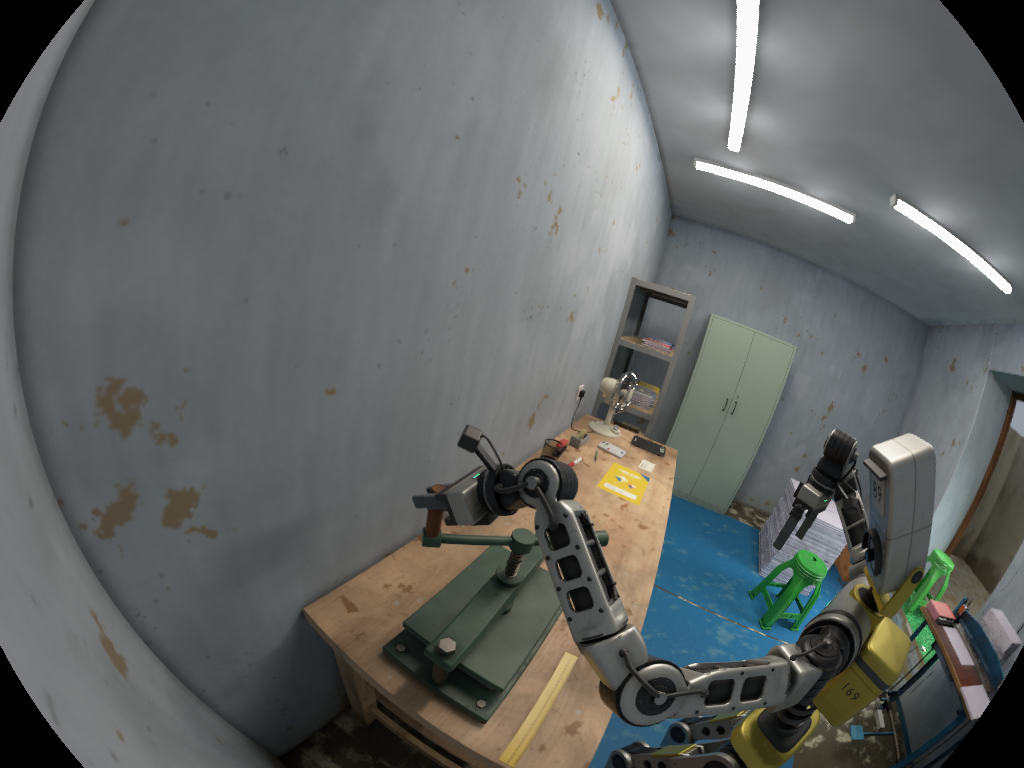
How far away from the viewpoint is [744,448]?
2734 millimetres

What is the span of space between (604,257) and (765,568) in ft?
8.83

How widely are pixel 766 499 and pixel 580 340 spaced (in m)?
3.28

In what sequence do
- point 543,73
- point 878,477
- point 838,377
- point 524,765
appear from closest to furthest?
point 878,477, point 524,765, point 543,73, point 838,377

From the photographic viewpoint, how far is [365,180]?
0.41m

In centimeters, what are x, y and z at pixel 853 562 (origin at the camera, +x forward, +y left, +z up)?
(45.2, -81.2, -42.4)

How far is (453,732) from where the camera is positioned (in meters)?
0.39

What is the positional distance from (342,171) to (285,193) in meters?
0.09

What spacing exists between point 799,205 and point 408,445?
280.8 cm

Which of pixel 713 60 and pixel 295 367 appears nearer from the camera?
pixel 295 367

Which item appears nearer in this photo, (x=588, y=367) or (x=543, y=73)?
(x=543, y=73)

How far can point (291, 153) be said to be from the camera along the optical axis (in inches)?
11.63

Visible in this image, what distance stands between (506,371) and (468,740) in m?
0.93

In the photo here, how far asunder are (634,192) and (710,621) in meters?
2.61

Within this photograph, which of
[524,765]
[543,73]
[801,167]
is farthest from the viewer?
[801,167]

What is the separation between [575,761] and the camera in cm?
35.1

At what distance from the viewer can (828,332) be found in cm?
248.6

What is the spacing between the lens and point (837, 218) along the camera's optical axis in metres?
1.45

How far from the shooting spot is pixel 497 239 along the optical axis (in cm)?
74.3

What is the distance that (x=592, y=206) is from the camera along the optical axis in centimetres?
115.8

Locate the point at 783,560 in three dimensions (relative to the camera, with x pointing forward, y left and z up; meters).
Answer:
(1.909, -2.167, -1.409)

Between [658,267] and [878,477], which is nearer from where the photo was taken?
[878,477]

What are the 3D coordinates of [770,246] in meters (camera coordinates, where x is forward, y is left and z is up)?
(2.670, -2.657, 1.413)
